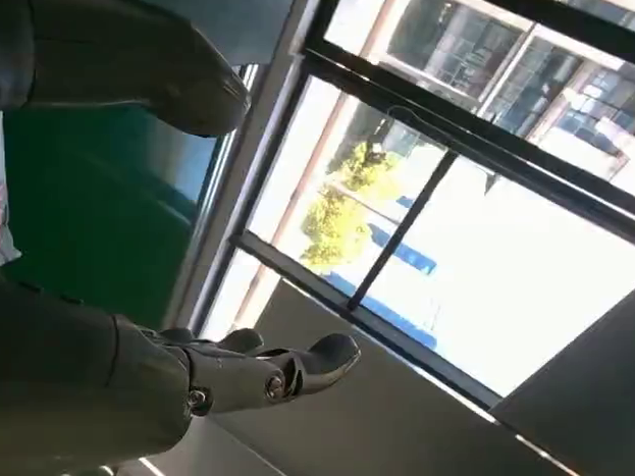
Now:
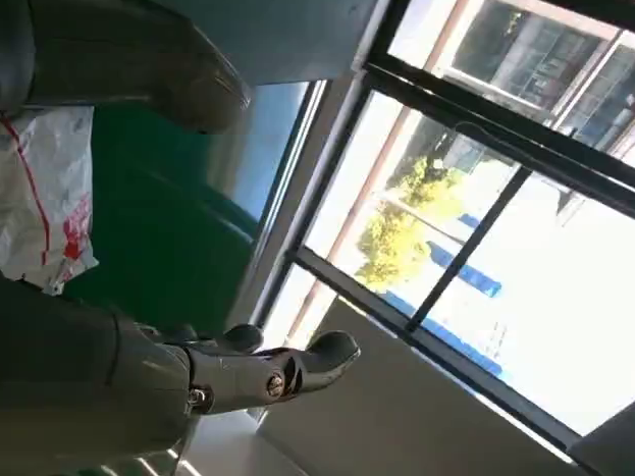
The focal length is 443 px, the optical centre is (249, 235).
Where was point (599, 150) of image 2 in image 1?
[520, 136]
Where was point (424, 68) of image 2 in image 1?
[360, 55]
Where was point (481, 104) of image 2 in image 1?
[415, 91]
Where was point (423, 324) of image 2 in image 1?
[363, 302]
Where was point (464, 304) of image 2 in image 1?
[402, 282]
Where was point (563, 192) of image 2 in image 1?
[489, 175]
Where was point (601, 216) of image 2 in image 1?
[521, 198]
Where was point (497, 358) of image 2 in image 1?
[433, 331]
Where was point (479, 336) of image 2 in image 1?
[416, 312]
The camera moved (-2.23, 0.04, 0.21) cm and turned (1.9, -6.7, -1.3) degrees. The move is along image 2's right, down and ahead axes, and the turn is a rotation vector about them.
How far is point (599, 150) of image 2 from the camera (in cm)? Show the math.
Same point in image 1: (520, 136)
Lens distortion: small
Without the rotation = (520, 136) rotated by (-1.9, 6.7, 1.3) degrees = (597, 151)
Shift in x = 597 - 599 = -2 px, too small to triangulate
Depth ≈ 207.6 cm
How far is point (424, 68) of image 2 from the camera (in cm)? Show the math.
Same point in image 1: (360, 55)
Lens distortion: small
Without the rotation = (360, 55) rotated by (-1.9, 6.7, 1.3) degrees = (419, 69)
Shift in x = 419 - 424 = -5 px, too small to triangulate
Depth ≈ 234.2 cm
